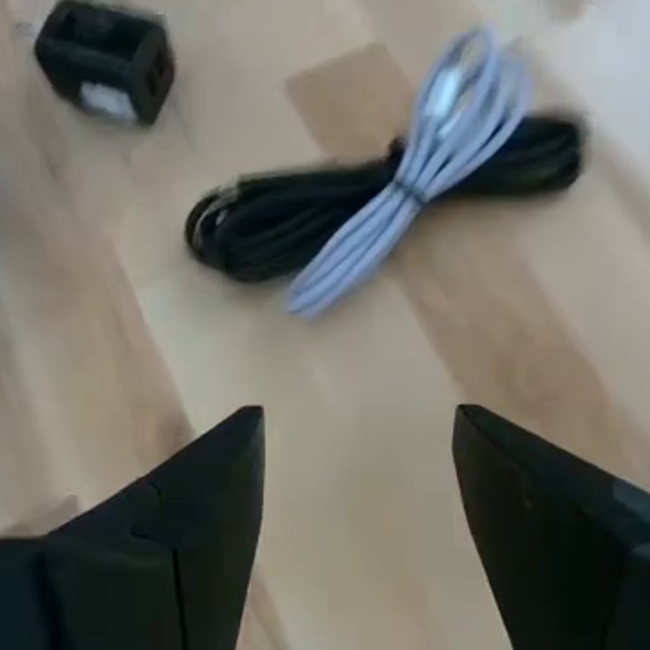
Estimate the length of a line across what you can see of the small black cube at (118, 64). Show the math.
Actual size ≈ 5.0 cm
Edge pixels: (37, 41), (172, 79)
Size in pixels = sqrt((172 - 37)^2 + (79 - 41)^2) = 140 px
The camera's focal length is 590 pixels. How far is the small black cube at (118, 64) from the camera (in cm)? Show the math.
Depth = focal length * actual size / size in pixels = 590 * 5.0 / 140 = 21.1 cm
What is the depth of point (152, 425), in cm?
20.3
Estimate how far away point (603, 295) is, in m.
0.21
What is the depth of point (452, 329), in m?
0.21
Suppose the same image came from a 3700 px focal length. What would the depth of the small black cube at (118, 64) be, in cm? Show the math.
Depth = focal length * actual size / size in pixels = 3700 * 5.0 / 140 = 132.1 cm
